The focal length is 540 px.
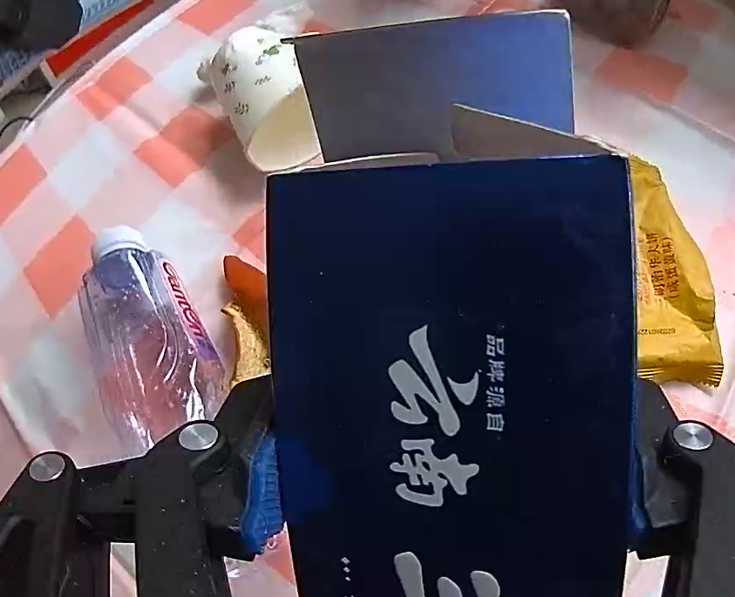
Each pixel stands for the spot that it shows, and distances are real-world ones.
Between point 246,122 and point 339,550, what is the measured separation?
242mm

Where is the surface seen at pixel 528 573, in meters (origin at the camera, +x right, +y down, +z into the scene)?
(0.023, 0.044, 0.074)

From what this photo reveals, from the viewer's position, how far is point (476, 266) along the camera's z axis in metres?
0.077

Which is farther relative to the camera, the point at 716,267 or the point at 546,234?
the point at 716,267

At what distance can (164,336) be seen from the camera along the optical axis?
23.1 cm

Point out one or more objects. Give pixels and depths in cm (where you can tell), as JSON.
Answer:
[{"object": "yellow snack packet", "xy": [675, 303], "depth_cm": 22.8}, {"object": "crushed clear plastic water bottle", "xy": [149, 339]}]

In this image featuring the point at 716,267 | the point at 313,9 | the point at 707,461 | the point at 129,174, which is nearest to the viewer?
the point at 707,461

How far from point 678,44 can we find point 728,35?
0.196ft

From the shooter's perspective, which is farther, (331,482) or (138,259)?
(138,259)

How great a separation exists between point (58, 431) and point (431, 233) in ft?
0.881

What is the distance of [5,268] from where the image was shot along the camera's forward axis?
312mm

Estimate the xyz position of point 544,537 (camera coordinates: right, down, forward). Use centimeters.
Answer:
(2.5, 3.8, 7.4)

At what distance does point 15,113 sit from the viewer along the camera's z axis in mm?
813

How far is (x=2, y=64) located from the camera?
4.69 inches

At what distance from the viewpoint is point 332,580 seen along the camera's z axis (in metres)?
0.084

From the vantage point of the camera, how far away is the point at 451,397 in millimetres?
78

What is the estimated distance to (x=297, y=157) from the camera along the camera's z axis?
11.81 inches
